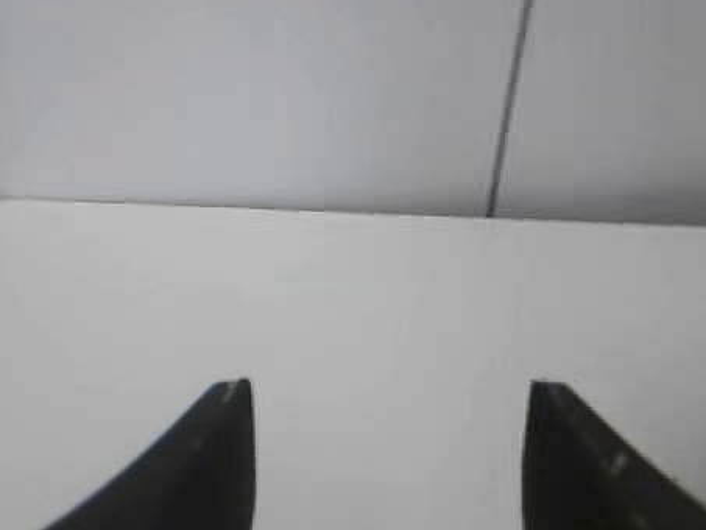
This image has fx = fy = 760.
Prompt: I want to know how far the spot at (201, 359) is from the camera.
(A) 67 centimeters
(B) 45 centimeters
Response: B

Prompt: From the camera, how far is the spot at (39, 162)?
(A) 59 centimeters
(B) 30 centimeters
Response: A

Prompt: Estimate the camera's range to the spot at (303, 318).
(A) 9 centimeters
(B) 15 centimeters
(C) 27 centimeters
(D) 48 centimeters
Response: D

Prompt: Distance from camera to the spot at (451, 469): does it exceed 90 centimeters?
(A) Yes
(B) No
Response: B

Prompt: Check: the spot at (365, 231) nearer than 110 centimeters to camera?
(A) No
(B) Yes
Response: B

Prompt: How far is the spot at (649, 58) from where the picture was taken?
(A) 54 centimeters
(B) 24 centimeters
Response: A

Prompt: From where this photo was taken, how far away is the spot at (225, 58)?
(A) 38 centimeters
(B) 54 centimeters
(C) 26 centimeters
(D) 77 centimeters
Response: B

